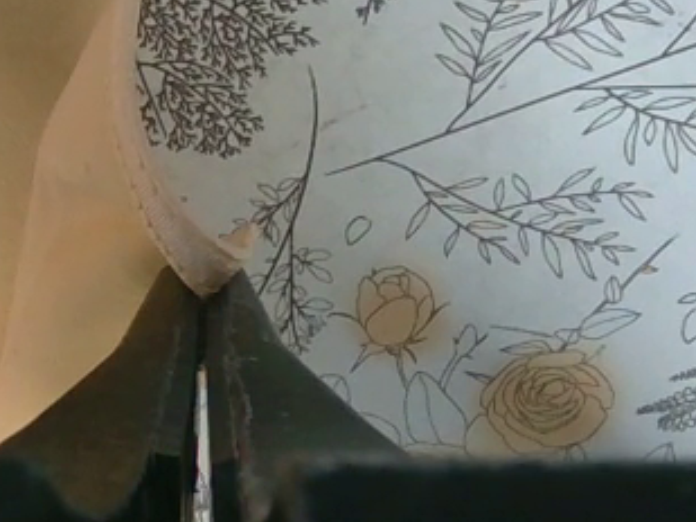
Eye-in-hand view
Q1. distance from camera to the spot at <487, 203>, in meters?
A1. 0.196 m.

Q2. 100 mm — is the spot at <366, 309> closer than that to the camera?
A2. No.

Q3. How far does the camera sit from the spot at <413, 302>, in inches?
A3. 8.2 in.

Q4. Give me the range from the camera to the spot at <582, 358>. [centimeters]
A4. 21.4 cm.

